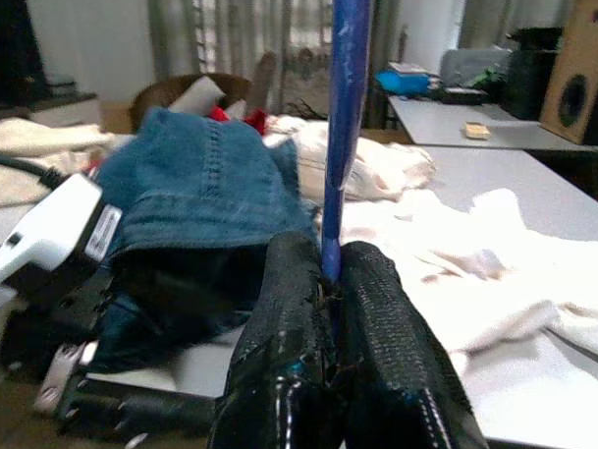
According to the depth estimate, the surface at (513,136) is 36.4 inches from the camera.
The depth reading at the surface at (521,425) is 9.6 inches.
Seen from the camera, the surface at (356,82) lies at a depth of 2.5 inches.
